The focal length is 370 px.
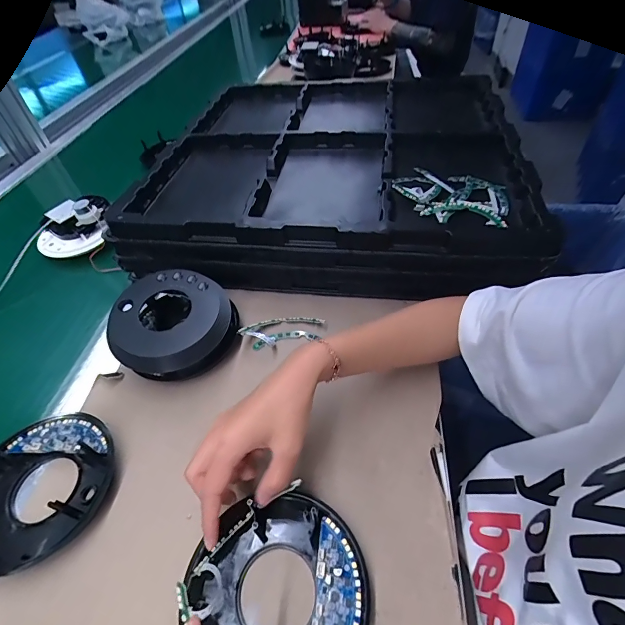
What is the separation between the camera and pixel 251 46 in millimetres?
1797

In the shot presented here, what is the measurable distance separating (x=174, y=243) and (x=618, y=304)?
426 mm

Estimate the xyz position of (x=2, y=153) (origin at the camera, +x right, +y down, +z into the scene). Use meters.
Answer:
(-0.680, -0.349, 0.804)

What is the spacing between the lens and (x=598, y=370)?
0.24 metres

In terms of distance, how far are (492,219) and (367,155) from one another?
0.713ft

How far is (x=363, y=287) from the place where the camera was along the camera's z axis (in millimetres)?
454

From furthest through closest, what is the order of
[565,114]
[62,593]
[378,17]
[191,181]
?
[565,114] > [378,17] > [191,181] > [62,593]

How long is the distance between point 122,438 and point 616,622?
1.263 ft

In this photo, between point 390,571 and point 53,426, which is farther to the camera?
point 53,426

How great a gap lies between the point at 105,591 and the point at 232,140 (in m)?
0.57

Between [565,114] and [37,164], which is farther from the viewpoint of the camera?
[565,114]

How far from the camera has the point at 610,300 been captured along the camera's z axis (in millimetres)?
241

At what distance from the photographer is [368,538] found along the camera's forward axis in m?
0.30

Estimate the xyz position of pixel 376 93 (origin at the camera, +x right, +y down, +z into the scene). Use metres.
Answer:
(0.110, -0.377, 0.633)

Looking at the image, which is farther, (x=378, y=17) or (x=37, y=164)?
(x=378, y=17)

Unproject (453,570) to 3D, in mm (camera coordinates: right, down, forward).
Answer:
(103, 189, 269)

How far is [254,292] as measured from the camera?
1.567 feet

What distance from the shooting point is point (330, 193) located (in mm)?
490

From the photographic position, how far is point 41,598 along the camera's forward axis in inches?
10.75

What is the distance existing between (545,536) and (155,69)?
4.895 feet

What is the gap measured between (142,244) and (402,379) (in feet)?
1.13

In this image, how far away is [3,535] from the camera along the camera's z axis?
0.30 meters

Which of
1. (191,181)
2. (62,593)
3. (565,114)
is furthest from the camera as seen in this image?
(565,114)
